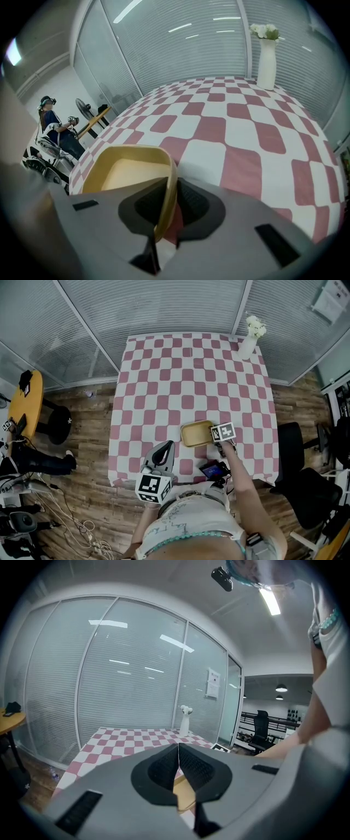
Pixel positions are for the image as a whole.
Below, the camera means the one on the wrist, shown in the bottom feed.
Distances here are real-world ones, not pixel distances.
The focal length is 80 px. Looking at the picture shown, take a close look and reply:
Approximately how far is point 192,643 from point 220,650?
0.76 metres

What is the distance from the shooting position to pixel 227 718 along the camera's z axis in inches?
69.22

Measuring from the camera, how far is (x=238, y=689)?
198.0 cm

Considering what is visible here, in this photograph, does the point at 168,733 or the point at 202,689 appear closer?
the point at 168,733

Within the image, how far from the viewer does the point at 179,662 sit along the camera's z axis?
1.00 m

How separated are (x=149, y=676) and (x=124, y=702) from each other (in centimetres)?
38.7

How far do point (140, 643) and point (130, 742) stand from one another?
984 millimetres

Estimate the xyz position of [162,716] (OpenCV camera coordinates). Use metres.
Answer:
(-0.157, 0.190, 0.951)

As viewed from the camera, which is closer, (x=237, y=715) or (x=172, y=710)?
(x=172, y=710)

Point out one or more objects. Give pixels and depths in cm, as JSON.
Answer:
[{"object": "vase", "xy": [184, 721], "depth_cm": 82.1}]

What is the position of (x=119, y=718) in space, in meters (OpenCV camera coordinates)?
(-0.572, 0.180, 0.731)

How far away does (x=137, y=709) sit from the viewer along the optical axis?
0.81 m

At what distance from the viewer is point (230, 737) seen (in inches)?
77.58

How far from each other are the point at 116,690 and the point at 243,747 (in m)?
3.28

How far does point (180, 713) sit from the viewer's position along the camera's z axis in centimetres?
104.9

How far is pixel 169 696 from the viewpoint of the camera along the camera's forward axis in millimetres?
977

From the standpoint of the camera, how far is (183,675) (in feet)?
3.42
